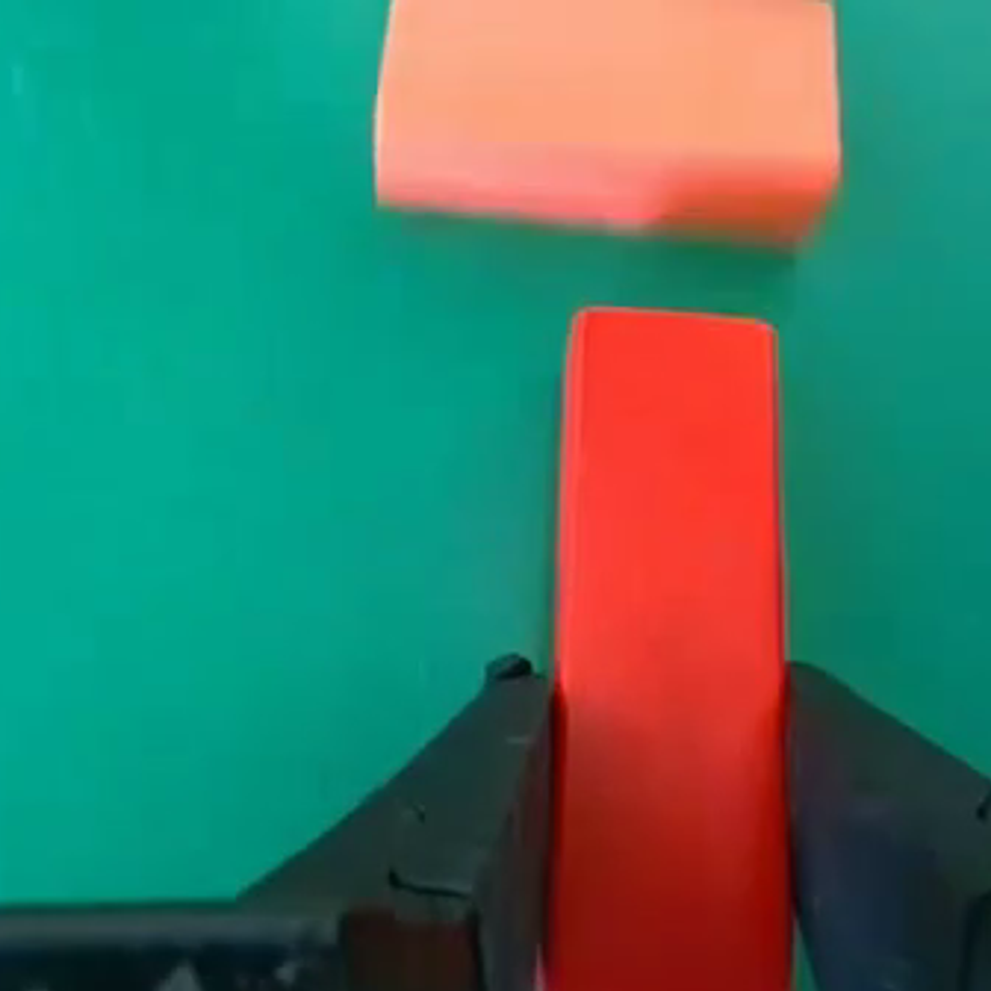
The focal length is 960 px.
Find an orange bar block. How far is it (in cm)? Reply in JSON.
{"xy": [668, 901], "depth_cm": 8.8}
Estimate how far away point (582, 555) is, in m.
0.10
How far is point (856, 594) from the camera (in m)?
0.12
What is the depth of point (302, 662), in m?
0.11
